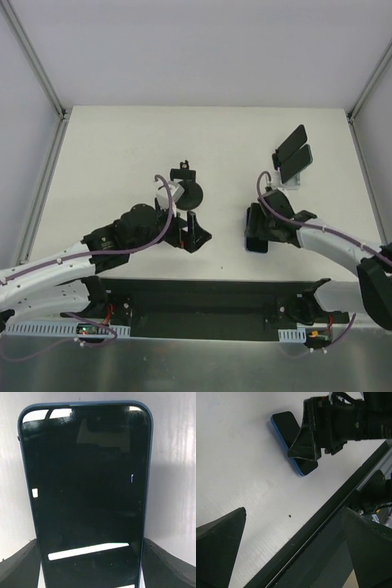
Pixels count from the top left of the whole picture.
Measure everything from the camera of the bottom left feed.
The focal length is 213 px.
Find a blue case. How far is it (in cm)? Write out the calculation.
Pixel: (85, 494)
Opposite edges: (31, 506), (146, 503)
Size in the image = √((146 - 31)² + (506 - 503)²) = 115 px
Physical size ≈ 6.9 cm
Distance from the camera = focal length · physical size / size in the image = 213 · 6.9 / 115 = 12.8 cm
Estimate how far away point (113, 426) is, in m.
0.106
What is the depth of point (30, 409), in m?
0.105
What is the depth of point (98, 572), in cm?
14.6
